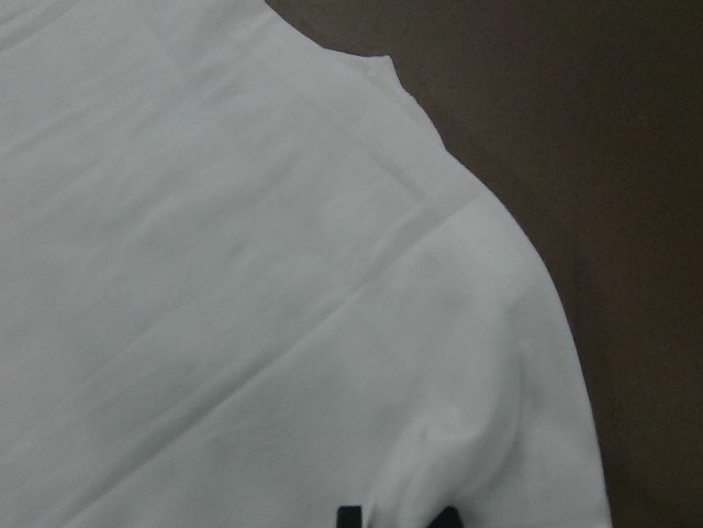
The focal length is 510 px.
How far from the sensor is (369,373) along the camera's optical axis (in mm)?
176

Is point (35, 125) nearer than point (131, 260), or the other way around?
point (131, 260)

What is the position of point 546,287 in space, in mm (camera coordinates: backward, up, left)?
(-172, -9, -65)

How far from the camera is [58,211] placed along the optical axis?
0.224 m

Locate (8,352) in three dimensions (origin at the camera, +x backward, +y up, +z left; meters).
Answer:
(-0.207, -0.037, 0.141)

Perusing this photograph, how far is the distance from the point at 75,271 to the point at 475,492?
177 millimetres

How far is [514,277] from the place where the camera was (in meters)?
0.176

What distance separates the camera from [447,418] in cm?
16.3

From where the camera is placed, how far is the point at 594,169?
0.184 meters

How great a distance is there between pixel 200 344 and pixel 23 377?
0.251 ft

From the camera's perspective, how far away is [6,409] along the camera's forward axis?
20.0 centimetres

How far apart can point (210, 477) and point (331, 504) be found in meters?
0.044

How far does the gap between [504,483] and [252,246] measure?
12.2 cm

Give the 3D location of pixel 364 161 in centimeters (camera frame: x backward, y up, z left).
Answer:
(-20.1, 4.0, -0.4)

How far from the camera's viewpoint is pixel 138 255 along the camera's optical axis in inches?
8.24

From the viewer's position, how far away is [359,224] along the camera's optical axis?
0.634 ft

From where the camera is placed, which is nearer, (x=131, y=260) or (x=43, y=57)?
(x=131, y=260)

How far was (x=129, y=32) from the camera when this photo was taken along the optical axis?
25.1 cm

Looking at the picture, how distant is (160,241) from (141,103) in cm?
7.1

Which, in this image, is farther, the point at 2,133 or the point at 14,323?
the point at 2,133

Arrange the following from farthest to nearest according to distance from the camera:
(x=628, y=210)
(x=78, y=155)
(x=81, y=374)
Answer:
(x=78, y=155) → (x=81, y=374) → (x=628, y=210)

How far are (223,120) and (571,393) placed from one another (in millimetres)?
173

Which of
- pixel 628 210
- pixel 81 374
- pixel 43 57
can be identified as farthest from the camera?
pixel 43 57
